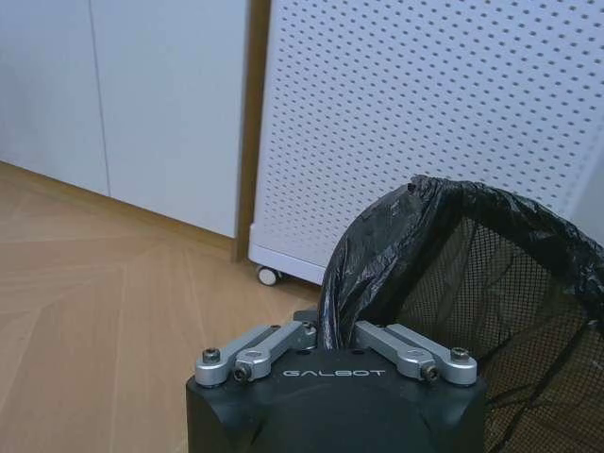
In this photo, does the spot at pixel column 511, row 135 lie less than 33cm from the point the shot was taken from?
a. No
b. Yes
a
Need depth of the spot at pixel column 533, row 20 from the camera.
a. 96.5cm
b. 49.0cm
b
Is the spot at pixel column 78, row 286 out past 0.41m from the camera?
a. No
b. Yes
b
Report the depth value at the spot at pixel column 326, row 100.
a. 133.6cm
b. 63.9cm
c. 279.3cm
b
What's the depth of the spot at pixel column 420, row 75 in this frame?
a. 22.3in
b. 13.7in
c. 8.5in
a
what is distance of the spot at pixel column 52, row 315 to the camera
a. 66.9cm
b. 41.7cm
a
